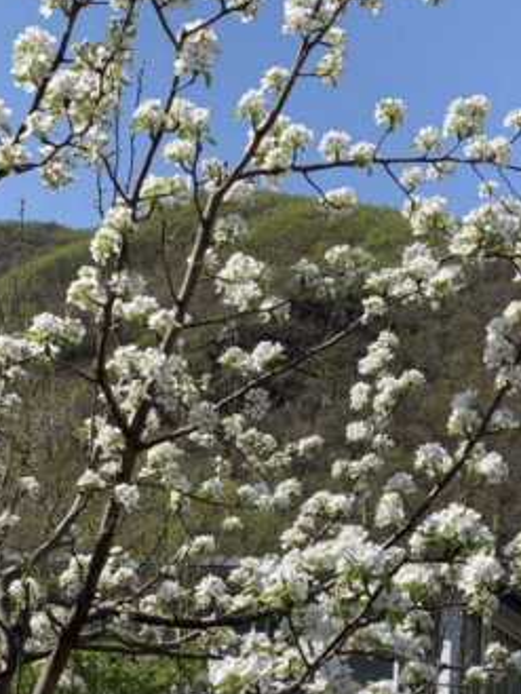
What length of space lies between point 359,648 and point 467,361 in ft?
85.2

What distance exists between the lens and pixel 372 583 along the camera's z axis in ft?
6.88

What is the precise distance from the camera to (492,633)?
25.6ft

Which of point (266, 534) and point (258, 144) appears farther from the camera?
point (266, 534)

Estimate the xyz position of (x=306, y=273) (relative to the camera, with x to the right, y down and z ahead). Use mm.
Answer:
(155, -235, 3389)

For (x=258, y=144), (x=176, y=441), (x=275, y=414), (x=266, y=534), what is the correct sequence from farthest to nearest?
(x=275, y=414)
(x=266, y=534)
(x=176, y=441)
(x=258, y=144)

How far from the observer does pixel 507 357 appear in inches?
120

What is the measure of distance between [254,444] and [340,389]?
84.1ft

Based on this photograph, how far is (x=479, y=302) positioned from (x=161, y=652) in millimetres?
32310

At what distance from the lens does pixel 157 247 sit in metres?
3.23

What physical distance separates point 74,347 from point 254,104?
0.92m

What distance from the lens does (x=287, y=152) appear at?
3.23 metres

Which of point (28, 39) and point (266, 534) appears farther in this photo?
point (266, 534)

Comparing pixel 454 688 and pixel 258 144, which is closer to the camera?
pixel 258 144

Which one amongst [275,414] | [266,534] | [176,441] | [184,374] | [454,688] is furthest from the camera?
[275,414]

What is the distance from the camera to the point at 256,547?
10461 millimetres

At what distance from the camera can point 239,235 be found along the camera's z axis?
3.33 m

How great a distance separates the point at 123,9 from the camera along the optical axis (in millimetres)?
2886

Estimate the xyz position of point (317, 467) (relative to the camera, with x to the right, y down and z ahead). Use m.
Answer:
(1.36, 2.87, 23.57)

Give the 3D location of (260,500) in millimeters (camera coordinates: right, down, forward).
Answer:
(0, 532, 3401)

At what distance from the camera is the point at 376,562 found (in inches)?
81.5

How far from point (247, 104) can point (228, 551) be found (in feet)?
26.2

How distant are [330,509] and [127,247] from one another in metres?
1.02
